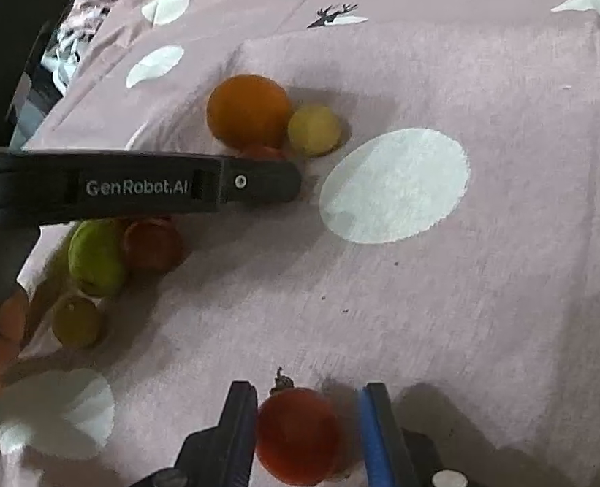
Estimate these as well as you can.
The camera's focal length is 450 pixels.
The extra depth of the green fruit located at (x=96, y=260) over the spot at (x=552, y=195) is 2.2 inches.
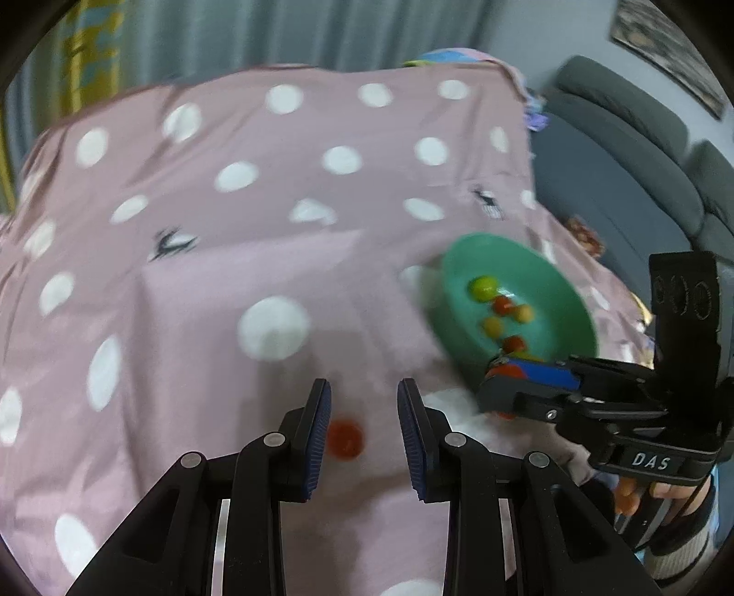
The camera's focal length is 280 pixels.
The extra depth of the spot at (x=442, y=356) over the spot at (x=536, y=466) is 7.2 inches.
